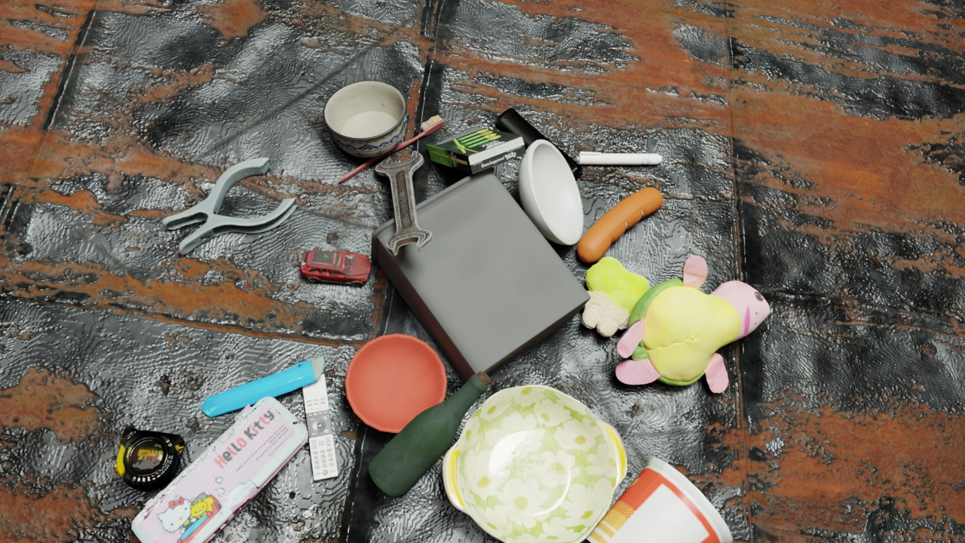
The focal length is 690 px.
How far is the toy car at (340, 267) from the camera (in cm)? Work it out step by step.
Endpoints: (300, 263), (371, 269)
Real size ≈ 9.2 cm
Size in pixels = √((371 - 300)² + (269 - 263)²) = 71 px
Depth = focal length × real size / size in pixels = 690 × 9.2 / 71 = 89.4 cm
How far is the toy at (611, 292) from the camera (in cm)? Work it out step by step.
Endpoints: (622, 264), (586, 327)
Real size ≈ 9.8 cm
Size in pixels = √((622 - 586)² + (327 - 264)²) = 73 px
Depth = focal length × real size / size in pixels = 690 × 9.8 / 73 = 92.6 cm
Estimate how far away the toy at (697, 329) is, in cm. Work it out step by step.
Endpoints: (701, 256), (626, 385)
Real size ≈ 19.5 cm
Size in pixels = √((701 - 626)² + (385 - 256)²) = 149 px
Depth = focal length × real size / size in pixels = 690 × 19.5 / 149 = 90.3 cm
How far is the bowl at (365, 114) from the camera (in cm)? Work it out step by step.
Endpoints: (324, 118), (406, 118)
Real size ≈ 11.6 cm
Size in pixels = 406 - 324 = 82 px
Depth = focal length × real size / size in pixels = 690 × 11.6 / 82 = 97.6 cm
